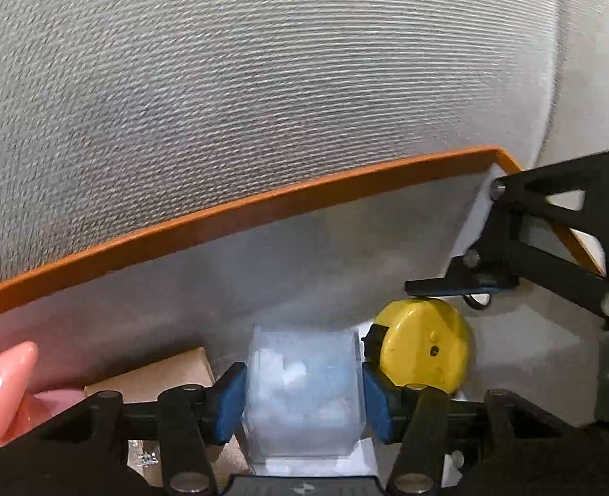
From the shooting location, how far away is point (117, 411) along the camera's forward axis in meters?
0.080

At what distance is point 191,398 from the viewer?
0.097 metres

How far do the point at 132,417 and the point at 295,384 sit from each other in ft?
0.217

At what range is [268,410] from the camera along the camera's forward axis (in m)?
0.129

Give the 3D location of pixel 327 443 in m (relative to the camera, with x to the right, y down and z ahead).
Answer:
(0.009, 0.071, 0.129)

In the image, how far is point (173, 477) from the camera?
0.196ft

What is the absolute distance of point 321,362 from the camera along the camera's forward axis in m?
0.140

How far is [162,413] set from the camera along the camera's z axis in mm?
84

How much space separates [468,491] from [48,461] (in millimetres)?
79

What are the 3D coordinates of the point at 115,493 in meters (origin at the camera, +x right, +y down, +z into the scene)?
(-0.033, 0.041, 0.051)

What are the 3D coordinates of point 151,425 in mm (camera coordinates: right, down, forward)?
(-39, 44, 84)

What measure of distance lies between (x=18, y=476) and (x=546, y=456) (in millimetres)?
102

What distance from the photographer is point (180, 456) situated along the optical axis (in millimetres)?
67

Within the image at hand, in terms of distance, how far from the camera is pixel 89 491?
0.050 m

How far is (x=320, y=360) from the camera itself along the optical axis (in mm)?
140

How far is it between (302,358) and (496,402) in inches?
2.96
